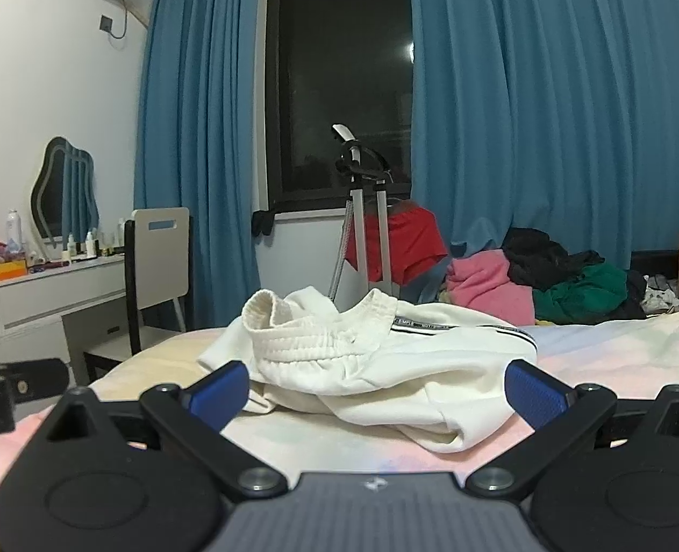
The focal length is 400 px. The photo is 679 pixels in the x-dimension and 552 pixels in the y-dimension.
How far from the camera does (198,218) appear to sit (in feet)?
6.436

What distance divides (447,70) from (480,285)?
3.147 ft

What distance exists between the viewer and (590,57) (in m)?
1.368

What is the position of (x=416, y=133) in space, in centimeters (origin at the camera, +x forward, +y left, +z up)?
(160.2, -31.8, 60.7)

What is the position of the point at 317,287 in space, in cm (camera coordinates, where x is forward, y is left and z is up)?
(194.7, 10.7, -5.3)

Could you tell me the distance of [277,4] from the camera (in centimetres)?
184.9

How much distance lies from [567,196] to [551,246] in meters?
0.340

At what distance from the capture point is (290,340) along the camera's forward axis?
0.467m

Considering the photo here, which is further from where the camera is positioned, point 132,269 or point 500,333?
point 132,269

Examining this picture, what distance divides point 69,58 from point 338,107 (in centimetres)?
144.0

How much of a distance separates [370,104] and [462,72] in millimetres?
482

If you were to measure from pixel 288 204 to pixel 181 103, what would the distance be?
83.6 cm

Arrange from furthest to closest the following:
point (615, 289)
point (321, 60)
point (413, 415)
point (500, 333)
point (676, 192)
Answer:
point (321, 60), point (676, 192), point (615, 289), point (500, 333), point (413, 415)

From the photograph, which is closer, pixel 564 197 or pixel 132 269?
pixel 132 269

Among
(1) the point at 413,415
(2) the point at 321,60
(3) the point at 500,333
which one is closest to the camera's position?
(1) the point at 413,415

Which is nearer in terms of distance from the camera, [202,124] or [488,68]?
[488,68]

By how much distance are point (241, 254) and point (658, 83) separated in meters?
2.214

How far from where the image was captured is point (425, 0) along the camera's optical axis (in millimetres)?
1512

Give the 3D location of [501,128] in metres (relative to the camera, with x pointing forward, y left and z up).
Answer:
(1.543, -0.687, 0.641)

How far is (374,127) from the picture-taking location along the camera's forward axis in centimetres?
183.4

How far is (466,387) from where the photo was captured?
1.412 ft

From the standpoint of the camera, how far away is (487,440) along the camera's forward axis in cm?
39.2

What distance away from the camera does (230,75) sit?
179.0 centimetres
